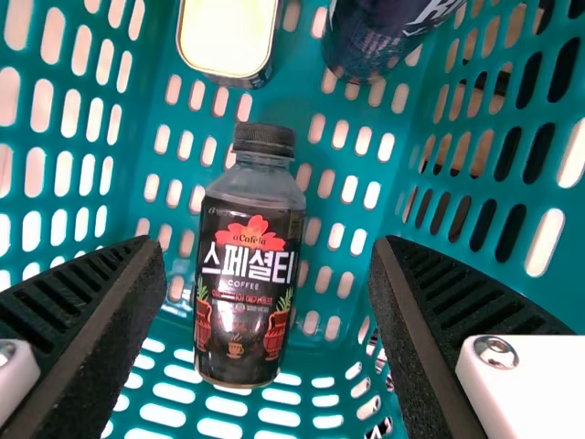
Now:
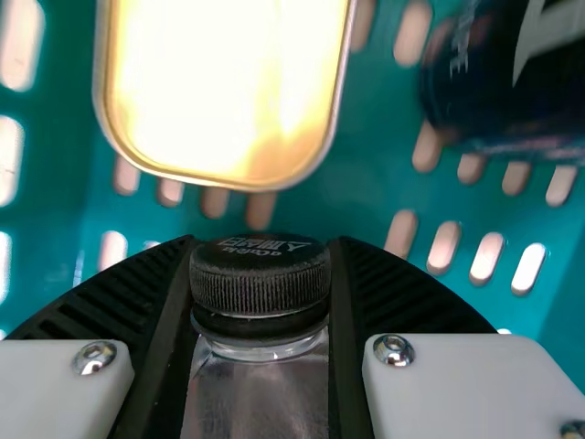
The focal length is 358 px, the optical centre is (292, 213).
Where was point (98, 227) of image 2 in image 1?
[155, 123]
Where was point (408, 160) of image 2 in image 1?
[318, 86]
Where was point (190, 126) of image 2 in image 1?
[211, 52]
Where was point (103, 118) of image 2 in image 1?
[177, 47]
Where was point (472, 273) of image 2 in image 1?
[356, 149]
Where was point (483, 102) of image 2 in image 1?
[332, 44]
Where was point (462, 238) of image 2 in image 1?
[349, 129]
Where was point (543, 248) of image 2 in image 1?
[392, 135]
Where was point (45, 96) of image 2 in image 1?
[140, 47]
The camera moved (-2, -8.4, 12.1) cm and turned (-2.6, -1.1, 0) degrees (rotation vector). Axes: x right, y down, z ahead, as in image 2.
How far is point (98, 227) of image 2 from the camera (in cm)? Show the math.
Match in image 1: (155, 123)
Lens distortion: small
Corrected for the turn = (155, 123) rotated by (2.6, 1.1, 0) degrees = (161, 106)
Parallax in y = 106 − 227 = -121 px
Pixels from centre = 106 − 213 = -107 px
Depth = (focal length × move down − pixels from centre × move ahead) / parallax = (358 × (-8.4) − (-107) × 12.1) / (-121) = (-3007.2 − (-1294.7)) / (-121) = -1712.5 / (-121) = 14.2 cm
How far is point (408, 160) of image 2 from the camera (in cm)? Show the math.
Match in image 1: (318, 86)
Lens distortion: small
Corrected for the turn = (318, 86) rotated by (2.6, 1.1, 0) degrees = (325, 67)
Parallax in y = 67 − 160 = -93 px
Pixels from centre = 67 − 213 = -146 px
Depth = (focal length × move down − pixels from centre × move ahead) / parallax = (358 × (-8.4) − (-146) × 12.1) / (-93) = (-3007.2 − (-1766.6)) / (-93) = -1240.6 / (-93) = 13.3 cm
